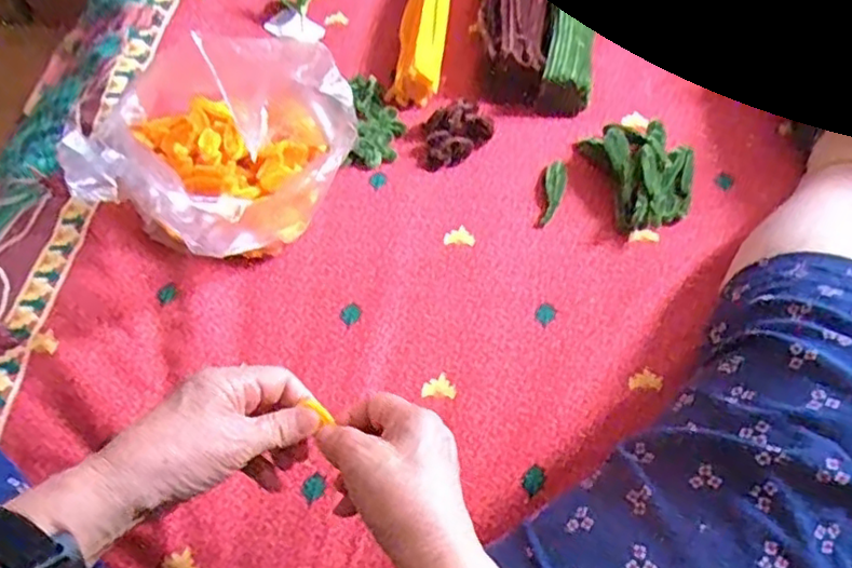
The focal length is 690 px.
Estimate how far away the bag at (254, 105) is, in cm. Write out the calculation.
Endpoints: (58, 146), (354, 144)
Physical span ≈ 24.3 cm
Span in pixels = √((354 − 58)² + (146 − 144)²) = 296 px
Depth = focal length × physical span ÷ span in pixels = 690 × 24.3 ÷ 296 = 56.6 cm
